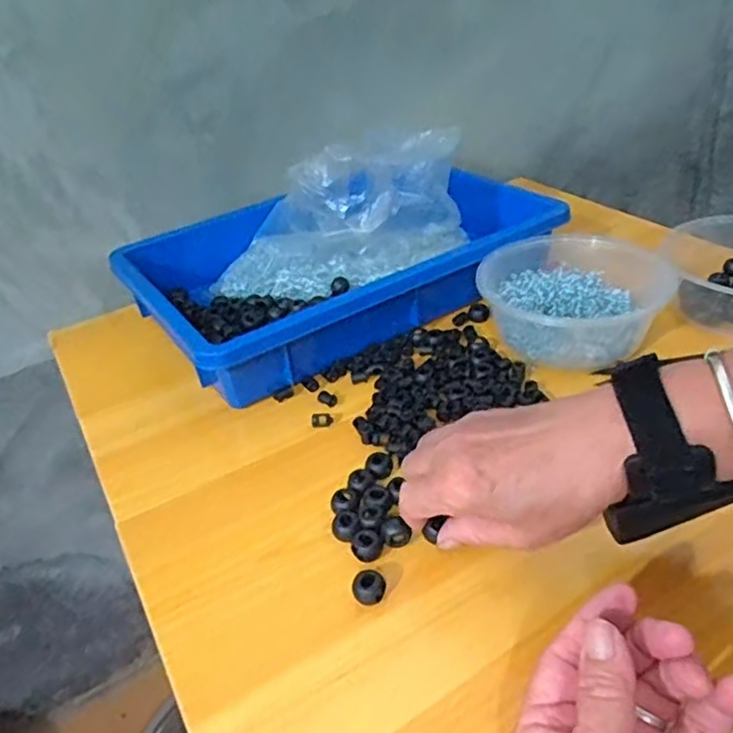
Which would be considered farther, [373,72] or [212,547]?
[373,72]

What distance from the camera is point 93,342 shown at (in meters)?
0.577

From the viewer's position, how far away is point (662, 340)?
1.735 feet

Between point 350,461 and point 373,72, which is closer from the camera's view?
point 350,461

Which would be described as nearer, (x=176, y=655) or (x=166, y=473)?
(x=176, y=655)

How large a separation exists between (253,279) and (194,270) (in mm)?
70

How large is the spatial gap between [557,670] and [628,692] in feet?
0.114

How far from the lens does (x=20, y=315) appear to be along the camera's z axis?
610 mm

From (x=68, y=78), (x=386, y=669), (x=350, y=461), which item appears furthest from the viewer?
(x=68, y=78)

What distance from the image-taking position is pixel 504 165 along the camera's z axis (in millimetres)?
924

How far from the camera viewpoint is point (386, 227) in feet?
1.904

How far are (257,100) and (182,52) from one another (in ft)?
0.254

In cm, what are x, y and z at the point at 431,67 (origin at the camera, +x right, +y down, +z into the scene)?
(7.5, -34.5, 74.9)

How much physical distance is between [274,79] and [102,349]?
0.300m

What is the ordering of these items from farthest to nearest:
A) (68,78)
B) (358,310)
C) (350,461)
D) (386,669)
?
(68,78)
(358,310)
(350,461)
(386,669)

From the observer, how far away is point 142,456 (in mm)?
464

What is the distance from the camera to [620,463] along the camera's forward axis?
290 mm

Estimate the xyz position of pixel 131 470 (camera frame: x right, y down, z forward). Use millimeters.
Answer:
(-163, 72, 453)

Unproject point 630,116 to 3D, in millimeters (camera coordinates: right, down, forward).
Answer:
(399, -378, 980)

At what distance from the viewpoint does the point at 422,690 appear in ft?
1.014

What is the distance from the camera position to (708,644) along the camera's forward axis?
311mm

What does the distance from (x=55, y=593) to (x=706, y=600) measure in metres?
0.707

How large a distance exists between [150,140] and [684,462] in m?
0.531
